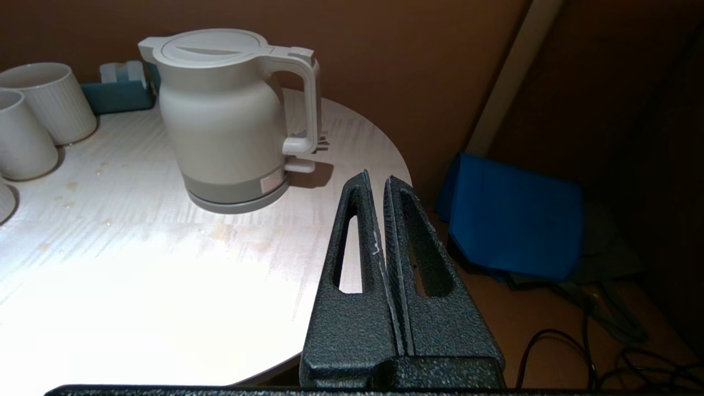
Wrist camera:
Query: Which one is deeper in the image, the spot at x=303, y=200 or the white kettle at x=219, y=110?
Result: spot at x=303, y=200
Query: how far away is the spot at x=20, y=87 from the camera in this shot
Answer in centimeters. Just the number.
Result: 50.7
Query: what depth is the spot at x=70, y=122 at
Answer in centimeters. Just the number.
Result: 52.3
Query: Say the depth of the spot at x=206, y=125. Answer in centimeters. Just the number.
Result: 34.9
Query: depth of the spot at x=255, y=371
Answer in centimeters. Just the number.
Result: 28.5
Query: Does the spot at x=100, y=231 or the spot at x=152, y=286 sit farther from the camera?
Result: spot at x=100, y=231
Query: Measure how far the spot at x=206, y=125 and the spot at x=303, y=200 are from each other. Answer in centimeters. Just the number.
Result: 14.4
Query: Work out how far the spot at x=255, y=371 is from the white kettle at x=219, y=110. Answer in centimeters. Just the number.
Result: 23.8
